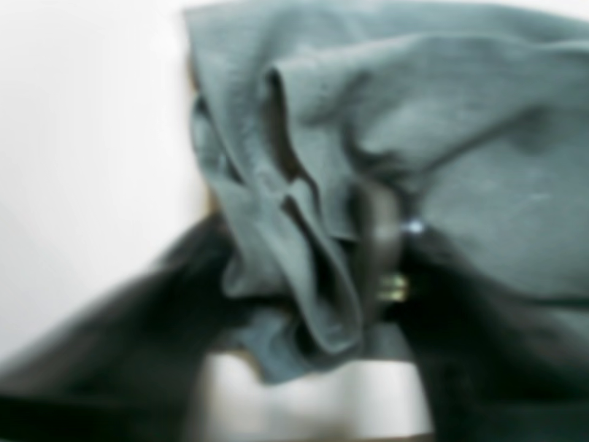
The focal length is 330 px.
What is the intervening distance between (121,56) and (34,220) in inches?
2.30

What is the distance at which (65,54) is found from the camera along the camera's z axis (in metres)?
0.097

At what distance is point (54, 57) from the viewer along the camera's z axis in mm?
97

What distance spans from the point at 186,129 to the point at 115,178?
28 millimetres

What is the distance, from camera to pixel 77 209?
107mm

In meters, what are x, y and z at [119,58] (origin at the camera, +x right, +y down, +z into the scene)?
(-0.049, -0.046, 0.097)

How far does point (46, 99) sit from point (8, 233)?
45 millimetres

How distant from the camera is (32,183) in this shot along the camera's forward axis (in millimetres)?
106

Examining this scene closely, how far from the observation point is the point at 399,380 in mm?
119

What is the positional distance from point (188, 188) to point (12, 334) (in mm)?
83

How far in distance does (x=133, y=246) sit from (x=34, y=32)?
66mm

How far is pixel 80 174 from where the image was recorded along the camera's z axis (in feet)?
0.343

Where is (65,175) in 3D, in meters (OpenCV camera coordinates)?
(-0.070, -0.014, 0.105)

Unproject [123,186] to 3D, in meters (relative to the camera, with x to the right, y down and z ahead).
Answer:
(-0.052, -0.011, 0.105)

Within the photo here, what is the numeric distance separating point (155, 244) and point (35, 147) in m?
0.045

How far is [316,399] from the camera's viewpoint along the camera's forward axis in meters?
0.123

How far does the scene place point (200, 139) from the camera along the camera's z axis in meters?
0.096

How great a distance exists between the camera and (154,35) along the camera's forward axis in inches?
3.75
